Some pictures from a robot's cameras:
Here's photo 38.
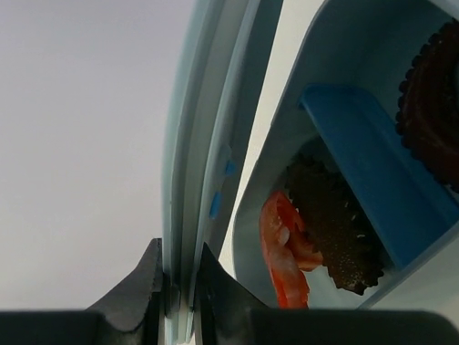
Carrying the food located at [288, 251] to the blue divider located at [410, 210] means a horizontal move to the right in the frame.
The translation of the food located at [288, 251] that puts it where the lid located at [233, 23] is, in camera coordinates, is 4 cm left, 7 cm up and 11 cm back.
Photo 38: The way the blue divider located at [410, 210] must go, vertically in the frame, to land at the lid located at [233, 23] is up.
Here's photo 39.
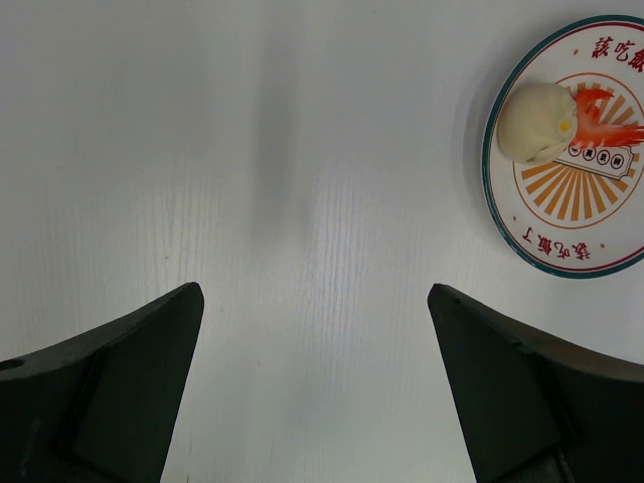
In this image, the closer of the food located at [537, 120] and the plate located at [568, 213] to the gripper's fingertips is the food.
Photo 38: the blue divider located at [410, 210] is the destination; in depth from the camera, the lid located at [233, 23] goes farther
